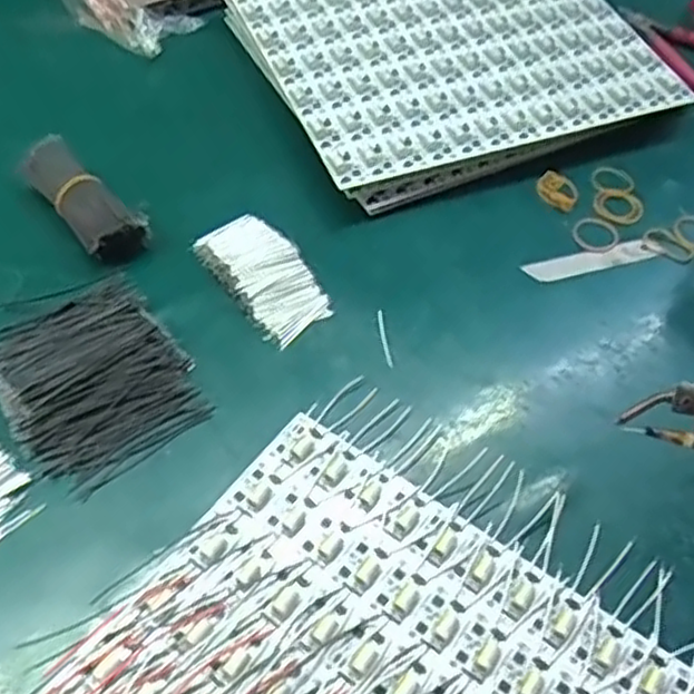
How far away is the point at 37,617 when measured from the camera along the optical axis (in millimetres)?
383

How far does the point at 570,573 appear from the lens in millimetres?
403

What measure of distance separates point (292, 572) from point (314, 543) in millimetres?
18

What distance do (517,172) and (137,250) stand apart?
0.884 ft

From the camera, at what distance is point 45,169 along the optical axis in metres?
0.52

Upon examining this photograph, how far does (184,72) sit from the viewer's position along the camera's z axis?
2.038 ft

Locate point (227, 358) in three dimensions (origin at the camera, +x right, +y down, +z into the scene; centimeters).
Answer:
(-6.9, 0.6, 46.9)

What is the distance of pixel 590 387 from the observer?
0.48 meters

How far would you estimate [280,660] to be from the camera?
0.37 metres

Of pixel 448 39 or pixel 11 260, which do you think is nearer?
pixel 11 260

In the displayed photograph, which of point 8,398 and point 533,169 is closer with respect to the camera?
point 8,398

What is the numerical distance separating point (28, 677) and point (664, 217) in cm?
47.3

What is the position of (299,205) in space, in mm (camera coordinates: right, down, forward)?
(-32, -94, 539)

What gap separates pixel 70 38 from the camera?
63.0 centimetres

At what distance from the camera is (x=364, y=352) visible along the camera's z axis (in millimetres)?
479

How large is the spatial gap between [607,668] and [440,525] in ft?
0.34

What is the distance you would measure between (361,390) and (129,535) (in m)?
0.15

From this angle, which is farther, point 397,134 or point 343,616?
point 397,134

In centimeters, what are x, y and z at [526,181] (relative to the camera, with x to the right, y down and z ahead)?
(12.8, -11.9, 57.4)

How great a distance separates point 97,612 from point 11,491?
0.08 metres

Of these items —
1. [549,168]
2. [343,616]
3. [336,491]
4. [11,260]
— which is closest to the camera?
[343,616]

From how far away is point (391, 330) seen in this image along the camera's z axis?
0.49 meters

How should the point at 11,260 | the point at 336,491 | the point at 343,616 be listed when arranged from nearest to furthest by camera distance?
the point at 343,616 → the point at 336,491 → the point at 11,260
